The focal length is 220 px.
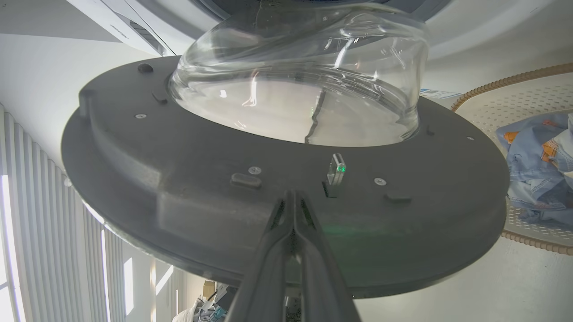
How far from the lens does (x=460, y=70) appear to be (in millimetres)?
395

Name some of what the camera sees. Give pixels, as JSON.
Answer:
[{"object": "bulging clear glass bowl", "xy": [295, 80]}]

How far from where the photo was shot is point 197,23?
33.9 cm

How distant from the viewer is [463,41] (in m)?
0.303

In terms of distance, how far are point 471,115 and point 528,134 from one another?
9.2cm

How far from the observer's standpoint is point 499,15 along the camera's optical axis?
0.241 meters

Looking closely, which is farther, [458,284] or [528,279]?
[458,284]

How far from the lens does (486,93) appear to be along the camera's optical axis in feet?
1.217

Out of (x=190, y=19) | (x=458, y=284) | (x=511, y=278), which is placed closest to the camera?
(x=190, y=19)

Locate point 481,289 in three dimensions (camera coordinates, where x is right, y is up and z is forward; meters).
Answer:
(0.422, -0.282, 0.453)

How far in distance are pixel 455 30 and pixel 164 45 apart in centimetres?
50.3

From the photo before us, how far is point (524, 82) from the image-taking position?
31.4 centimetres

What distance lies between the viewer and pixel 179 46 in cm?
42.7

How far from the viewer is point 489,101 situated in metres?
0.379

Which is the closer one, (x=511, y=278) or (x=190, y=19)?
(x=190, y=19)

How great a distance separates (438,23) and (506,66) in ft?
0.562

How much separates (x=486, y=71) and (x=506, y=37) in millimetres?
133

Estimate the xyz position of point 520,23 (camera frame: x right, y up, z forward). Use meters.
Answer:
(0.272, 0.158, 0.236)
